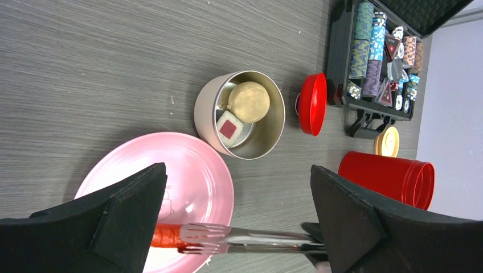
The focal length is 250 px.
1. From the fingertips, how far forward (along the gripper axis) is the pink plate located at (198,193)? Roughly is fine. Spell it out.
Three inches
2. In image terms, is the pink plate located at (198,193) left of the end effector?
Yes
